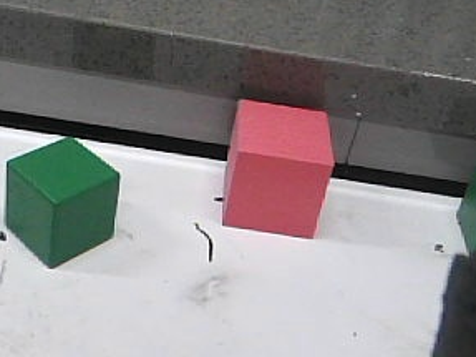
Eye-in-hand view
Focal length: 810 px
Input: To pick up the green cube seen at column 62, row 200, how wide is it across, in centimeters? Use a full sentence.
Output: A grasp on the green cube seen at column 62, row 200 requires a jaw opening of about 7.5 cm.
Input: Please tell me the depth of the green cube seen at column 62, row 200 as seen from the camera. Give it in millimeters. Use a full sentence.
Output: Seen from the camera, the green cube seen at column 62, row 200 lies at a depth of 445 mm.
